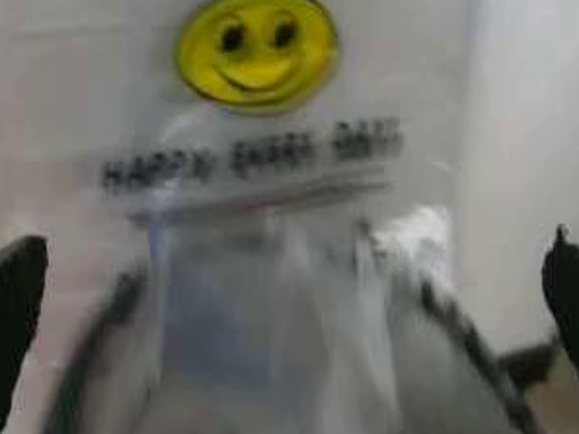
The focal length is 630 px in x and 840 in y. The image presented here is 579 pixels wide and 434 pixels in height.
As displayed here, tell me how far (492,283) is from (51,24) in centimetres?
54.4

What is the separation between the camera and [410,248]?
510 millimetres

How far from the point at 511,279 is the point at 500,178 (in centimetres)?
12.7

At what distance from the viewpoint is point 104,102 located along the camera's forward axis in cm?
39.1

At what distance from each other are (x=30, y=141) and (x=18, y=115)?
0.048ft

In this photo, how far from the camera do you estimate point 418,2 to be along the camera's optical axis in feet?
1.488

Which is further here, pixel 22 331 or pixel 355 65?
pixel 355 65

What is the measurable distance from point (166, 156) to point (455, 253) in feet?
1.216

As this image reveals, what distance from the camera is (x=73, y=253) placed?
1.354ft

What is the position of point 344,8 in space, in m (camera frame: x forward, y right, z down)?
(0.434, 0.036, -0.105)

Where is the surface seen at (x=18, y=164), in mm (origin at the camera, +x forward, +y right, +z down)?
(379, -166, -24)

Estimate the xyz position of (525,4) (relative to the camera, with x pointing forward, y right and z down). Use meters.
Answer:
(0.583, 0.208, -0.140)

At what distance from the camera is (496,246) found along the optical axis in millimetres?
708

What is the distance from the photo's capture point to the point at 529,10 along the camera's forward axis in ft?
1.932

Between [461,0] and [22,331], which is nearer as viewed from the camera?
[22,331]

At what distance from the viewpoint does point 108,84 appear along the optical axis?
388 millimetres

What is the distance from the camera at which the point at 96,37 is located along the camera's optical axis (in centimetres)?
37.5

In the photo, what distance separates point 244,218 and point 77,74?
140 mm

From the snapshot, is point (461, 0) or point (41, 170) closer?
point (41, 170)

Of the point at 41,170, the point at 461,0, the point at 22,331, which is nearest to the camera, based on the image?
the point at 22,331

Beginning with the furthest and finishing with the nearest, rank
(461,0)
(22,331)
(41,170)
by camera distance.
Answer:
1. (461,0)
2. (41,170)
3. (22,331)

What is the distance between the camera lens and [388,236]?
0.507 metres

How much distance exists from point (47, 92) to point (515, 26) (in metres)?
0.414
